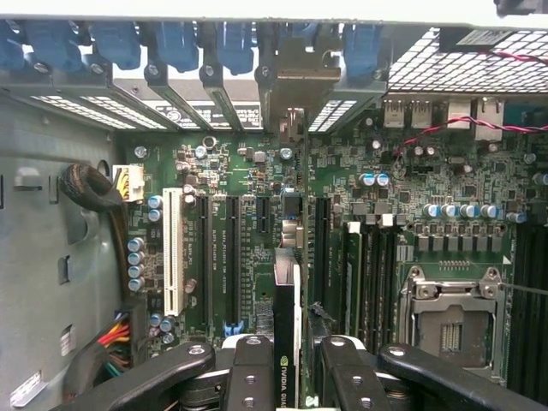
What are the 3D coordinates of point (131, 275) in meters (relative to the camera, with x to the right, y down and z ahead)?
(-0.097, 0.045, 0.230)

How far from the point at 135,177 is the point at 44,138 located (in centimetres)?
6.4

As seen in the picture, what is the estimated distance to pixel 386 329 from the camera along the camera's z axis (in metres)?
0.238

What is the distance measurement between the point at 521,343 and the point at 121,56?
30.4 cm

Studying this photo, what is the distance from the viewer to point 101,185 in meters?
0.192

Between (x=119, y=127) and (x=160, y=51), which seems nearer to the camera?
(x=160, y=51)

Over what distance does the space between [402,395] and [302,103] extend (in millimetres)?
113

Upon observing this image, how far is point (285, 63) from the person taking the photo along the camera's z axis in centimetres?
11.9

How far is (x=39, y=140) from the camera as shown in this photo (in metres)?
0.156

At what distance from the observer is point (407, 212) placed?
0.235 metres

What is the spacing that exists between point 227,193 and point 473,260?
0.594ft

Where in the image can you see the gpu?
(288, 296)

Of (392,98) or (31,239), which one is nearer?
(31,239)

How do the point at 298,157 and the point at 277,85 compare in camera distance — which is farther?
the point at 298,157

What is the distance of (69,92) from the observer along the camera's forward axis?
0.131 m

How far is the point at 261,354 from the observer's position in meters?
0.100

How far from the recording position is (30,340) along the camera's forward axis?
0.501 ft

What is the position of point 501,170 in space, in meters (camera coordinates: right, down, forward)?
(0.160, -0.027, 0.234)

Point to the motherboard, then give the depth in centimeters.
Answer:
(257, 181), 23.4 centimeters
